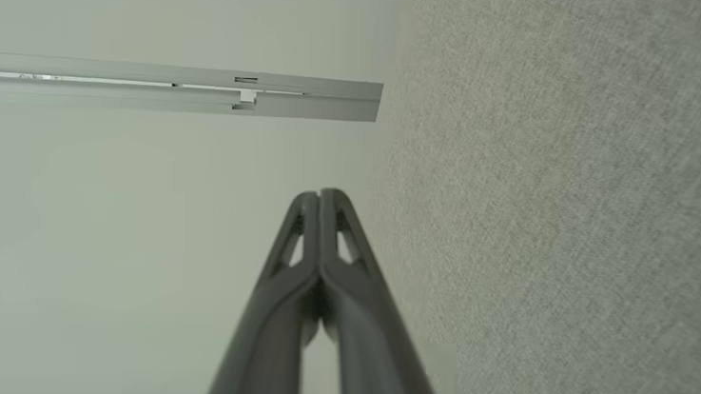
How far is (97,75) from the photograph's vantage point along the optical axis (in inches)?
20.98

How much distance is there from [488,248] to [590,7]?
122 millimetres

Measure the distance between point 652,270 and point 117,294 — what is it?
2.403 ft

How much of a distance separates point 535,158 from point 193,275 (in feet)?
2.002

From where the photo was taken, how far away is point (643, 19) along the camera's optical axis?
0.544 ft

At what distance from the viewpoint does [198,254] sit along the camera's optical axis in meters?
0.697

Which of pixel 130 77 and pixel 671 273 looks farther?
pixel 130 77

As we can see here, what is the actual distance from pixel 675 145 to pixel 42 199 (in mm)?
715

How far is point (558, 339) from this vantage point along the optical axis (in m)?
0.204

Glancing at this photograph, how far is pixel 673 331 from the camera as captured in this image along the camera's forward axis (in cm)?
15.6

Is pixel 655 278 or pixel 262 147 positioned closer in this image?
pixel 655 278

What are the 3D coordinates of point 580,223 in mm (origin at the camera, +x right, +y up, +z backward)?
(89, -10, -193)

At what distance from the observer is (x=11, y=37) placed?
514 mm

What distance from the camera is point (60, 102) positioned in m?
0.541

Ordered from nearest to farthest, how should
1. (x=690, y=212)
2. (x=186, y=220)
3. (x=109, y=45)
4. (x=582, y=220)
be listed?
(x=690, y=212), (x=582, y=220), (x=109, y=45), (x=186, y=220)

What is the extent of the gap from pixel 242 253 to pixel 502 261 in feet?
1.677

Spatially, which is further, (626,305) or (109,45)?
(109,45)

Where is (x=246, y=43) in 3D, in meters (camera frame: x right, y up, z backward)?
(-0.126, 0.188, -0.552)

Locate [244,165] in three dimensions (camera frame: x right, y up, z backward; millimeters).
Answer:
(-148, 44, -644)

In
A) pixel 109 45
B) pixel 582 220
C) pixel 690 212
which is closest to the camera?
pixel 690 212

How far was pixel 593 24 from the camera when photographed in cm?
18.7

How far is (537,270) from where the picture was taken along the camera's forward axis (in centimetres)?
21.6

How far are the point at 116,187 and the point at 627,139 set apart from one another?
23.80 inches
